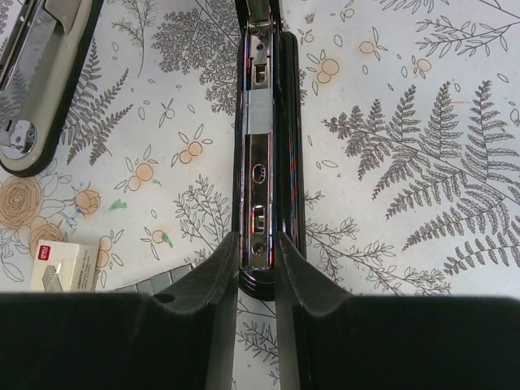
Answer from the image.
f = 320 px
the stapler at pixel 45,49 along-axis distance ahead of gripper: 13.6 cm
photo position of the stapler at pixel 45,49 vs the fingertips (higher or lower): higher
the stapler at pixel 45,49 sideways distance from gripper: 14.7 cm left
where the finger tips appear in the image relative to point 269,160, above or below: below
